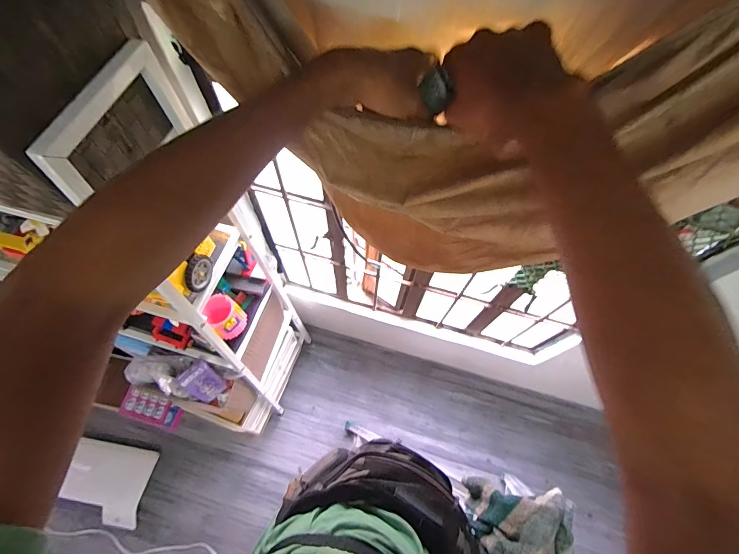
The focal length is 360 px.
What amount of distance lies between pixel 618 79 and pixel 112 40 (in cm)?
54.9

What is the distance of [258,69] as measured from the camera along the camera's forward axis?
328 millimetres

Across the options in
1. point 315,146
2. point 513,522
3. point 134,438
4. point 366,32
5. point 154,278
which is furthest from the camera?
point 134,438

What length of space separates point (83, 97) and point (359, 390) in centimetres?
162.2

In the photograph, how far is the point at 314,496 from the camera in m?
0.538

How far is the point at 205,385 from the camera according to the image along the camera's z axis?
3.433ft

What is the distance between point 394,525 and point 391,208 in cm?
45.5

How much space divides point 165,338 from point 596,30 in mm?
1178

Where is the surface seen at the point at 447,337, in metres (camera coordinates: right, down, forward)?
(0.324, 0.251, 1.474)

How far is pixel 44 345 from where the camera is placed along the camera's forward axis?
19.0 centimetres

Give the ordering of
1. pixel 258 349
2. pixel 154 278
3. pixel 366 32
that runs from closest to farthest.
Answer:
1. pixel 154 278
2. pixel 366 32
3. pixel 258 349

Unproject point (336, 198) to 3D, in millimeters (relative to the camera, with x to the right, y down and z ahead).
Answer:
(-47, -113, 514)

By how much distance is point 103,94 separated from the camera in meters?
0.427

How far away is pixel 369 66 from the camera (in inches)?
11.31

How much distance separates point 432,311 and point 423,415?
0.601m

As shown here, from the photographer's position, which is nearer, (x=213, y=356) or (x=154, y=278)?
(x=154, y=278)

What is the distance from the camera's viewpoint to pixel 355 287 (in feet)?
4.756

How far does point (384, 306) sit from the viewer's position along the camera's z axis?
4.834ft

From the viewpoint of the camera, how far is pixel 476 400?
170.6cm

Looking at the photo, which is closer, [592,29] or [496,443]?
[592,29]

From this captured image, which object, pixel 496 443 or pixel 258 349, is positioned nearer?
pixel 258 349

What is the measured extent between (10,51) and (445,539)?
79.7cm

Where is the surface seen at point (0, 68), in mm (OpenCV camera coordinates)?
(-357, -202, 346)
